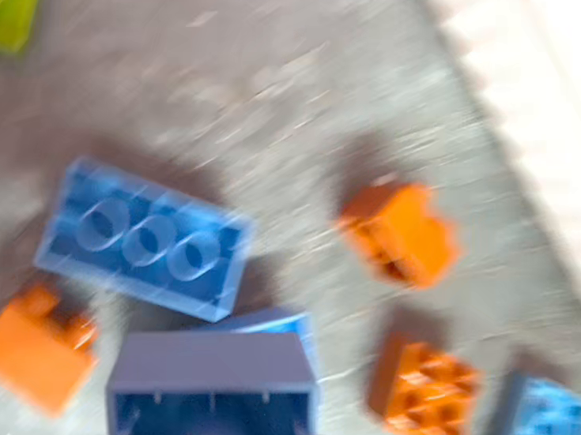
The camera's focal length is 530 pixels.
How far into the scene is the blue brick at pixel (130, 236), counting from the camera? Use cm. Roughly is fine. Approximately 18 centimetres.
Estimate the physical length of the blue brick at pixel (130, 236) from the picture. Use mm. Approximately 65 millimetres.
